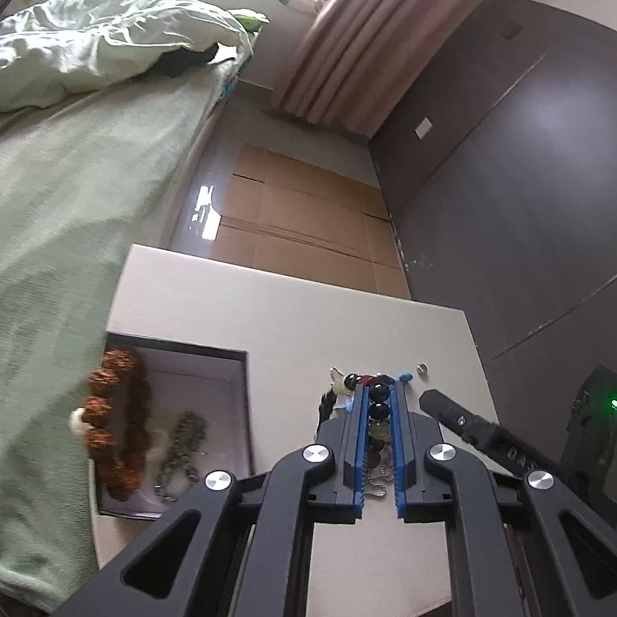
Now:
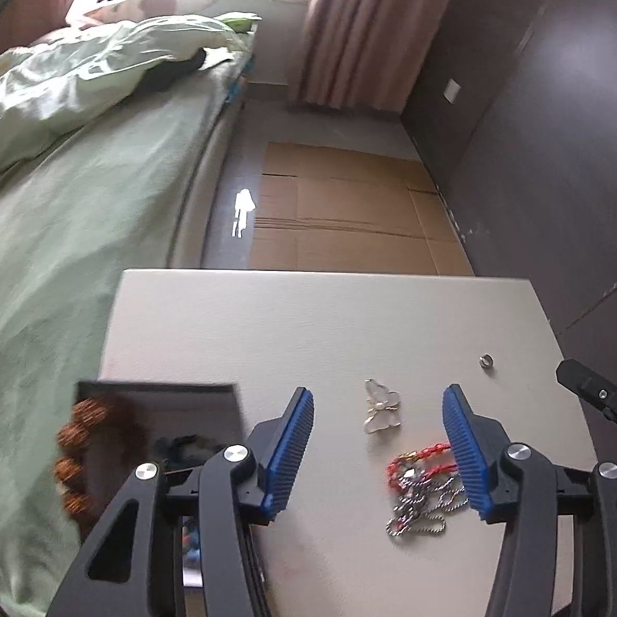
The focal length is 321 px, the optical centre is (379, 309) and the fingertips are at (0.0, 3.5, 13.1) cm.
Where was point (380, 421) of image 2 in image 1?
[338, 402]
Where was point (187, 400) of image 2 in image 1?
[197, 365]
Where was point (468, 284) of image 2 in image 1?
[414, 306]
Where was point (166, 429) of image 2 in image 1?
[168, 391]
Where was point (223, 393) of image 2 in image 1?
[234, 360]
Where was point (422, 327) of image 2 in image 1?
[374, 334]
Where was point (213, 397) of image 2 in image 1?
[224, 363]
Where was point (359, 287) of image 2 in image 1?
[323, 293]
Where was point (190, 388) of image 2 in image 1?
[211, 351]
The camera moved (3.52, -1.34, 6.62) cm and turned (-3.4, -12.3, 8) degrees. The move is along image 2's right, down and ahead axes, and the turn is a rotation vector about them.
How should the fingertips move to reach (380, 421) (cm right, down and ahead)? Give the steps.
Match in image 1: (338, 402)
Lens distortion: small
Without the rotation = (338, 402) rotated by (3.4, 12.3, -8) degrees = (419, 382)
Shift in x = 419 - 380 = 39 px
Pixels from centre = 419 - 379 = 40 px
Depth = (focal length * move right - pixels from centre * move ahead) / shift = (321 * 3.52 - 40 * 6.62) / 39 = (1129.92 - 264.8) / 39 = 865.12 / 39 = 22.2 cm
Right of the camera ~ 0.1 cm
Down from the camera ~ 8.1 cm
Offset = (right, down, depth) - fingertips = (0.1, 8.1, 22.2) - (0.0, 3.5, 13.1) = (0.1, 4.6, 9.1) cm
If I closed now, would that point be between the fingertips? no
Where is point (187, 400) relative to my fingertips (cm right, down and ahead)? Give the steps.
Match in image 1: (197, 365)
Lens distortion: too large to triangulate
Depth by eye ~ 16.1 cm
Right of the camera ~ -11.4 cm
Down from the camera ~ 5.5 cm
Offset = (right, down, depth) - fingertips = (-11.4, 5.5, 16.1) - (0.0, 3.5, 13.1) = (-11.4, 2.0, 3.0) cm
If I closed now, would that point be between the fingertips? no
